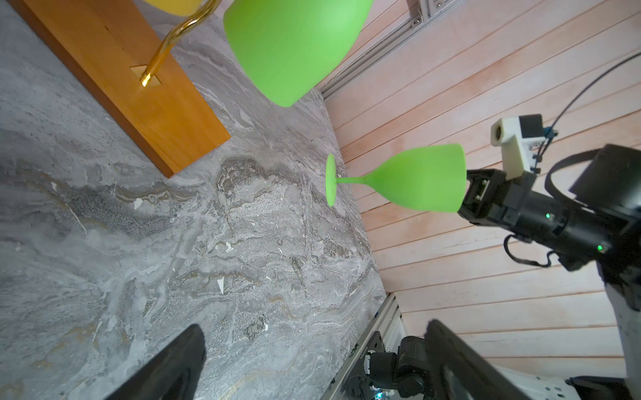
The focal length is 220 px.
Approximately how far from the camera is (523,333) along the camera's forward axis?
0.611 meters

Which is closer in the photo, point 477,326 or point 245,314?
point 245,314

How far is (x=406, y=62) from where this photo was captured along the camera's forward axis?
0.696 metres

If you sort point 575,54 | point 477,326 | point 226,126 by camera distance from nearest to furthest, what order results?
1. point 226,126
2. point 575,54
3. point 477,326

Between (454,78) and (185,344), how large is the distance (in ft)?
2.668

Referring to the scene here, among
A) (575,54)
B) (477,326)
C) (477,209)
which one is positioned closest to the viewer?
(477,209)

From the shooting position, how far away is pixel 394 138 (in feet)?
2.407

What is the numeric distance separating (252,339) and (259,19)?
0.327 metres

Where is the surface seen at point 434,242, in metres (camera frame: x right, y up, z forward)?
(0.374, -0.111, 0.698)

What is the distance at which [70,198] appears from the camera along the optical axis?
20.2 centimetres

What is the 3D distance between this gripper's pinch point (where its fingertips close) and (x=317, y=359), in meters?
0.349

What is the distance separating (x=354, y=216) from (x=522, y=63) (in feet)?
1.844

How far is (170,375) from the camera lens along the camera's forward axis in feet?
0.237

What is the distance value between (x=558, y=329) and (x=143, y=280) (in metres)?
0.903

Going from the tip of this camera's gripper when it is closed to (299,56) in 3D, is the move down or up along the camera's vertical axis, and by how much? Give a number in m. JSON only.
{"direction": "up", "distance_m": 0.150}

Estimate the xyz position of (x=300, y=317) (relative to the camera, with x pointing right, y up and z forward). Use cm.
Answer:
(-2.4, -18.1, 38.2)

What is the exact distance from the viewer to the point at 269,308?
338 mm

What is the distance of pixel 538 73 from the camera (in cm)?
55.8

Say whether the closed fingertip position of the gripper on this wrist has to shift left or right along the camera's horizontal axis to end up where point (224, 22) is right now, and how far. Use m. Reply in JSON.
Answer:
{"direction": "left", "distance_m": 0.066}

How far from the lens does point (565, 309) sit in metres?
0.566

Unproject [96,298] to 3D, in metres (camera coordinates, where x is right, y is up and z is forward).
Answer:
(-0.191, -0.077, 0.196)

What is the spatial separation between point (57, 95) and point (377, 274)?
71.8 cm

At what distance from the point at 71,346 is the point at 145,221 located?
0.110m

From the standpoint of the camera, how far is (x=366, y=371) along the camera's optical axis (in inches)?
18.43

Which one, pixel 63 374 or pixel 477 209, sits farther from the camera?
pixel 477 209

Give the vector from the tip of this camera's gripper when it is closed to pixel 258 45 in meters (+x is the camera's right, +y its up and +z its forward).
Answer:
(-0.040, 0.156, 0.063)

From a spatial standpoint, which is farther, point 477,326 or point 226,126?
point 477,326
